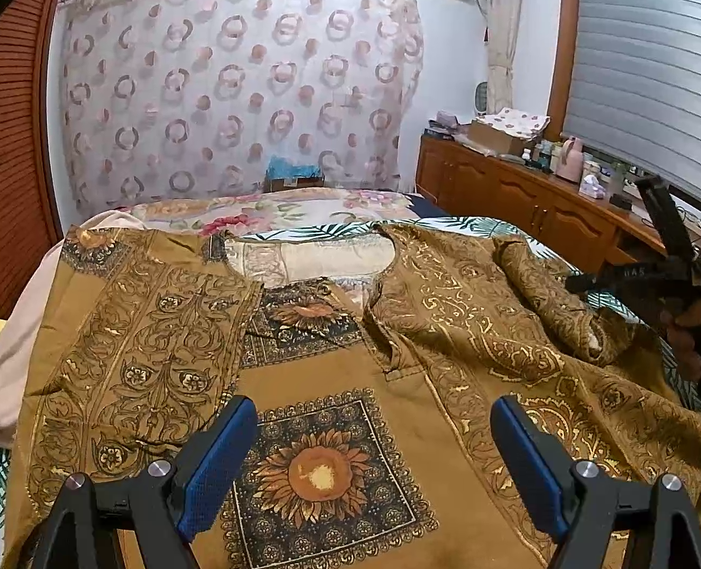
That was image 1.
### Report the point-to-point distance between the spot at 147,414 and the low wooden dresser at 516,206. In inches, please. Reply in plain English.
Going straight from the spot at 147,414 to the low wooden dresser at 516,206 covers 64.6 inches.

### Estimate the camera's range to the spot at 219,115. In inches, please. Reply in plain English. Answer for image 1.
Relative to the camera, the spot at 219,115 sits at a depth of 64.1 inches.

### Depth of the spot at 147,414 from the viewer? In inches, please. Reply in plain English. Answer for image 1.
The estimated depth of the spot at 147,414 from the camera is 6.3 inches.

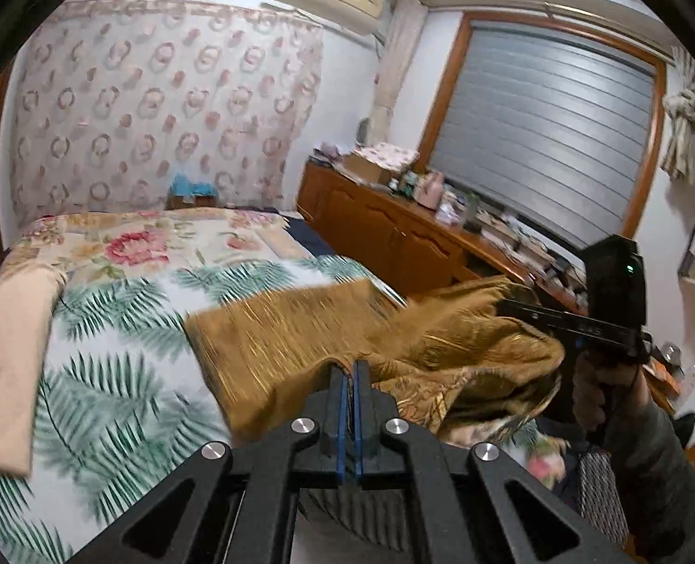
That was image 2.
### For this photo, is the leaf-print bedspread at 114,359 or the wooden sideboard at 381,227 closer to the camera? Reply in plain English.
Measured from the camera, the closer of the leaf-print bedspread at 114,359 and the wooden sideboard at 381,227 is the leaf-print bedspread.

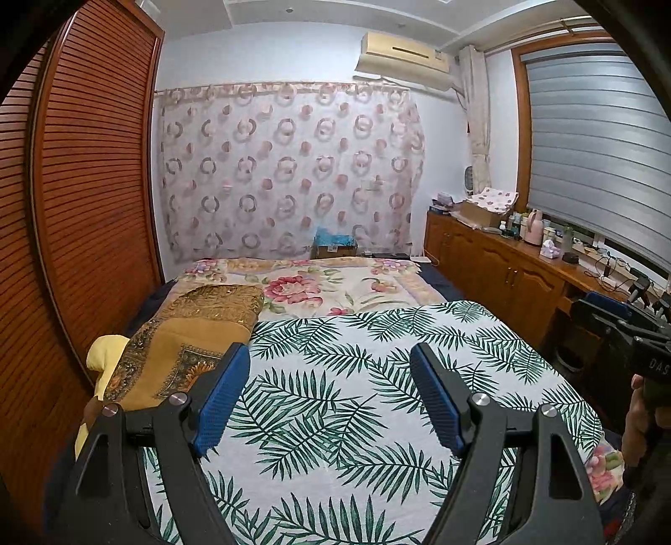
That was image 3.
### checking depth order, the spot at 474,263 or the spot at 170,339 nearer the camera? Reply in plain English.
In the comparison between the spot at 474,263 and the spot at 170,339, the closer to the camera is the spot at 170,339.

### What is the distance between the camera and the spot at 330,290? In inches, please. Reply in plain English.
From the viewpoint of this photo, the spot at 330,290 is 47.5 inches away.

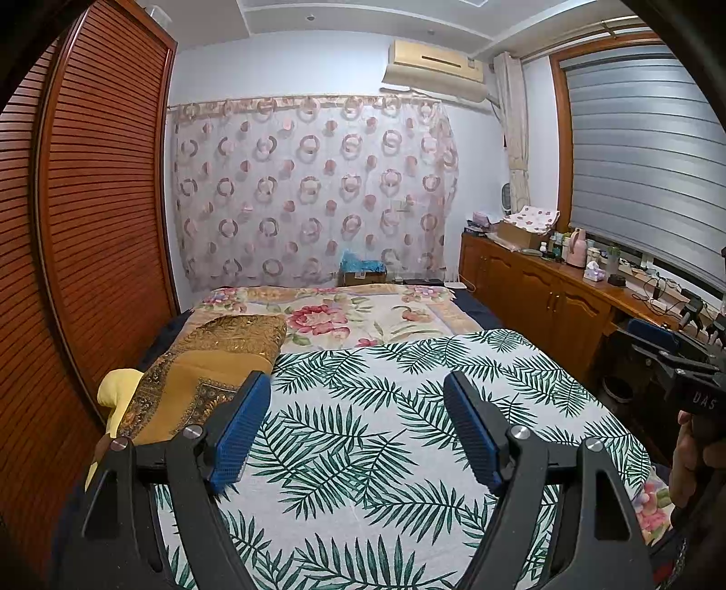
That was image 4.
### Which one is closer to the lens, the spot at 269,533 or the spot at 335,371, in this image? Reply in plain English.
Measured from the camera, the closer of the spot at 269,533 and the spot at 335,371 is the spot at 269,533.

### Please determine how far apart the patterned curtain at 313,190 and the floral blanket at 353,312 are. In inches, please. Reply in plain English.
As the crow flies, the patterned curtain at 313,190 to the floral blanket at 353,312 is 43.6 inches.

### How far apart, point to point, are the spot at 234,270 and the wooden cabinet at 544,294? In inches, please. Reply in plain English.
The wooden cabinet at 544,294 lies at a distance from the spot at 234,270 of about 83.4 inches.

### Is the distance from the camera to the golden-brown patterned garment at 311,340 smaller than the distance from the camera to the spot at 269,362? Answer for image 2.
No

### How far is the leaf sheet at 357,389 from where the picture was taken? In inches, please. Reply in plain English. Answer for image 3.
The picture puts the leaf sheet at 357,389 at a depth of 13.0 inches.

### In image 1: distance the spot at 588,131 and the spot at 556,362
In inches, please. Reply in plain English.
Straight-line distance, the spot at 588,131 to the spot at 556,362: 73.2 inches.

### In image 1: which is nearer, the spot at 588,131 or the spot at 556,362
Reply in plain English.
Of the two, the spot at 588,131 and the spot at 556,362, the one nearest the camera is the spot at 556,362.

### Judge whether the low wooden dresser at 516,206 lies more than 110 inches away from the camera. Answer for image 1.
No

